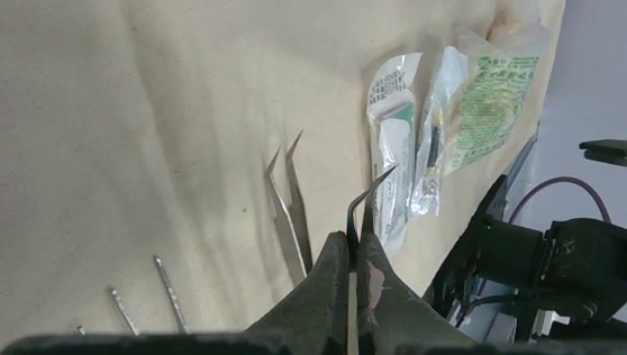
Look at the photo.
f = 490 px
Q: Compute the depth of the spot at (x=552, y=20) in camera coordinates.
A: Close to 55.6 cm.
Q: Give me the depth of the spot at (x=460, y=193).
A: The depth is 40.6 cm.
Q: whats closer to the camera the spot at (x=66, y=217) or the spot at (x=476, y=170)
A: The spot at (x=66, y=217), by the look of it.
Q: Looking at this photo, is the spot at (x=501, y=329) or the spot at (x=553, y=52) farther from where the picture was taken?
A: The spot at (x=501, y=329) lies farther out.
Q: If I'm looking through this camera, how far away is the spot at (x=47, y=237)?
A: About 12.2 cm.
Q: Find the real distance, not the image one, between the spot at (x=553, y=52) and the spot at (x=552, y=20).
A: I'd say 5.1 cm.
